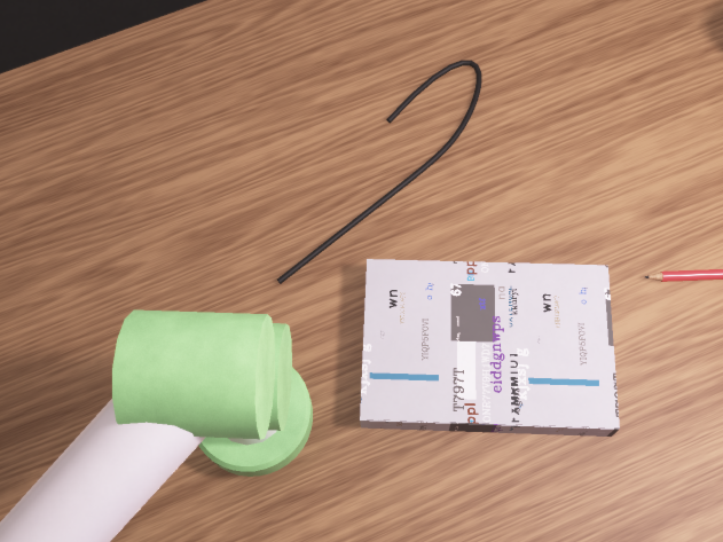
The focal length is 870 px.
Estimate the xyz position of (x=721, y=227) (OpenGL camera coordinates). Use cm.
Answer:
(37.9, 4.6, -92.1)

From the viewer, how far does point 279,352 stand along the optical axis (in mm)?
679

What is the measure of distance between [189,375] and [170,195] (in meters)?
0.425

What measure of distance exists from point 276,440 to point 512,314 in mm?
258

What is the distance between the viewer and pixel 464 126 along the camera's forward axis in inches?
38.30

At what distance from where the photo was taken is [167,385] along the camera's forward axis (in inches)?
22.59

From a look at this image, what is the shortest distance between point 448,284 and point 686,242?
0.262 meters

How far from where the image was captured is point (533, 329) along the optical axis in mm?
850

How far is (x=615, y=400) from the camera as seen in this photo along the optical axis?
32.30 inches

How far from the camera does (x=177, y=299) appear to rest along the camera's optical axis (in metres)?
0.911

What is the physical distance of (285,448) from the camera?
812 mm

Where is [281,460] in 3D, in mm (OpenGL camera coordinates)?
(-75, -176, -811)

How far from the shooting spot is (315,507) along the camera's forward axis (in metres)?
0.825

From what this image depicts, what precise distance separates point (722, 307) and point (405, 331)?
1.070 ft

